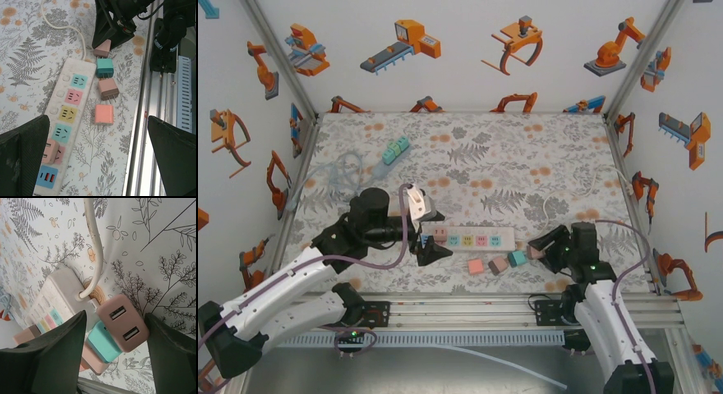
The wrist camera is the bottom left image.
Measured at the fingertips, my distance to the loose USB plug at [121, 322] is 2.0 centimetres.
